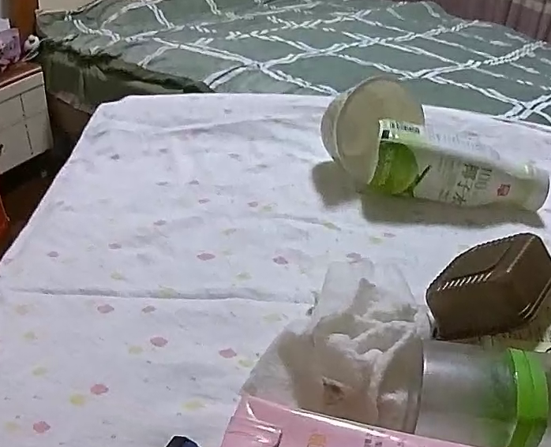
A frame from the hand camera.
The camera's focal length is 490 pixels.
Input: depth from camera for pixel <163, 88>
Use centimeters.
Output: 132.7 cm
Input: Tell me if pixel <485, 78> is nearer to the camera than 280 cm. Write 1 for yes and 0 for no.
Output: 1
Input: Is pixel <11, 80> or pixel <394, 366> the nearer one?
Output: pixel <394, 366>
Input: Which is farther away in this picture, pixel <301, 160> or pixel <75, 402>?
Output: pixel <301, 160>
